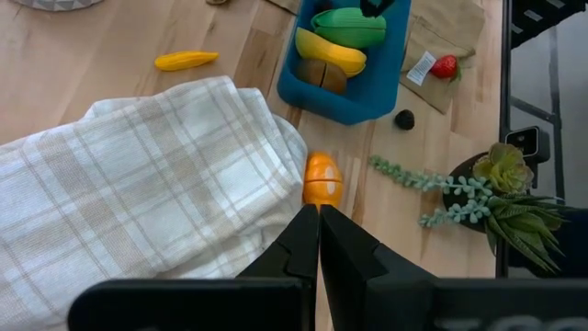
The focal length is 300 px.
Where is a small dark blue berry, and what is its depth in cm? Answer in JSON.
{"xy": [405, 118], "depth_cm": 38.5}
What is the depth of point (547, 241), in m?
0.298
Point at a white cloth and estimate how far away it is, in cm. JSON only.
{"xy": [152, 189], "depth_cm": 26.3}
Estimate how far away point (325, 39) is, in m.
0.352
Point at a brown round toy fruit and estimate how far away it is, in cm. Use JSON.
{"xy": [319, 73], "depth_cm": 31.8}
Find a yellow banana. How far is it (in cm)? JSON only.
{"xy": [315, 47], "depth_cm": 34.2}
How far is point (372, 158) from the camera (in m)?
0.369
